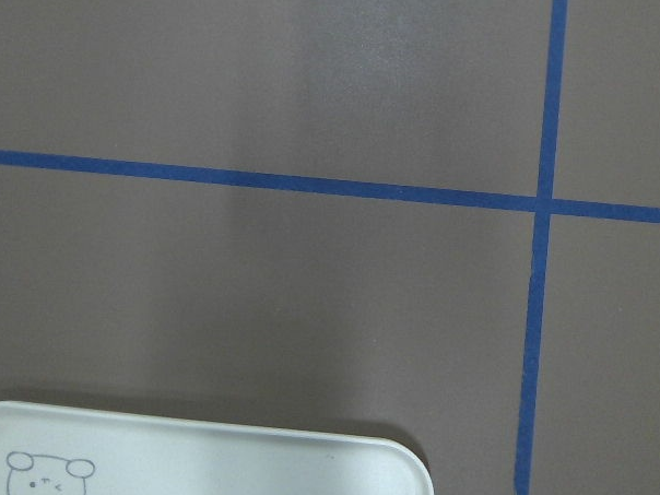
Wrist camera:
(1) Between point column 198, row 247 and point column 444, row 403, how far is it in m? Tell me briefly.
Solution: 0.192 m
(2) How distant is point column 467, row 384 from point column 330, row 178 in m? Tell me briefly.
Solution: Approximately 0.162 m.
(3) Distance from point column 401, row 70 to point column 297, row 108 in m? Answer in a sentence.
Solution: My estimate is 0.074 m.
(4) What's the distance to point column 444, row 403 from the camera position in m? Tell me briefly.
Solution: Approximately 0.330 m.
(5) Point column 467, row 384: more than 0.7 m from the lens or not? Write 1 for yes and 0 for no.
Solution: 0
